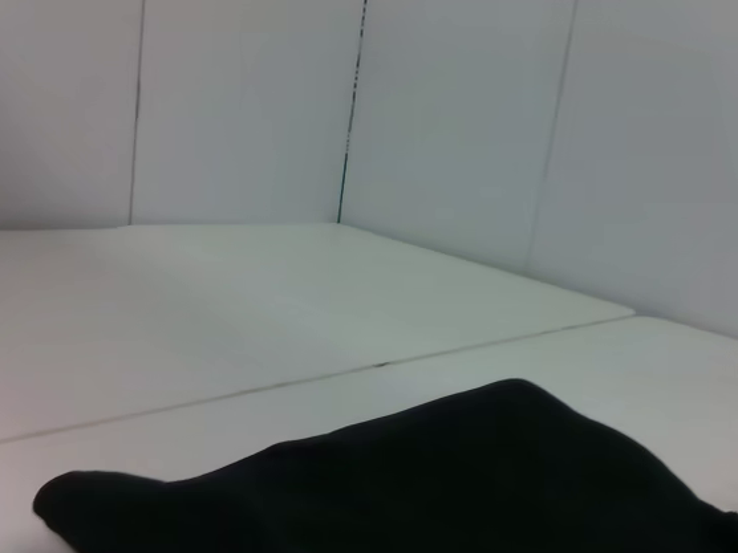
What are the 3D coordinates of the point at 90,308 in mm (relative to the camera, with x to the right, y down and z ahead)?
(-249, 29, 728)

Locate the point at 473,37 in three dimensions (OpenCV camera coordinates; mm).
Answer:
(149, -342, 1158)

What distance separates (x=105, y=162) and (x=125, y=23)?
0.180 meters

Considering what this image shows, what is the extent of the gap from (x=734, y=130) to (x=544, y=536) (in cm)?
67.9

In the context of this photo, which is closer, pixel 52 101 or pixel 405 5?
pixel 52 101

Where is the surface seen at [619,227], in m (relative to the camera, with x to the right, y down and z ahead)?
(0.318, -0.063, 1.035)

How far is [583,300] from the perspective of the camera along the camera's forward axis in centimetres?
103.2

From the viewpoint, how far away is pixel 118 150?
1.072 metres

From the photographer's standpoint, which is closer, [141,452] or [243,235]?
[141,452]

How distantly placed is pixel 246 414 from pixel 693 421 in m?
0.357

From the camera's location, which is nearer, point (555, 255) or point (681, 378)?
point (681, 378)

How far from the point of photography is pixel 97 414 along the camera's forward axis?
0.514m

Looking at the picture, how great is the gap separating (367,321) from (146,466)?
37.6cm

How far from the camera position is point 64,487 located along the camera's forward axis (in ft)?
1.231

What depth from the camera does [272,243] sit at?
1116mm

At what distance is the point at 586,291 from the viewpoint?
1071 mm

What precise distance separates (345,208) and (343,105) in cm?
16.9

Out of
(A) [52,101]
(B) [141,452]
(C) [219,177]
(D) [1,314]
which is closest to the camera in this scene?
(B) [141,452]

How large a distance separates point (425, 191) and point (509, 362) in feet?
1.786

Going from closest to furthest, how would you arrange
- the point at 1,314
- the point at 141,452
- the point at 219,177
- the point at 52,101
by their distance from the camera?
the point at 141,452 < the point at 1,314 < the point at 52,101 < the point at 219,177

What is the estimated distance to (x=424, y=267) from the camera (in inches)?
43.41

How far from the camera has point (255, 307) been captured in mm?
801

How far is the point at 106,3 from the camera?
1.016 m
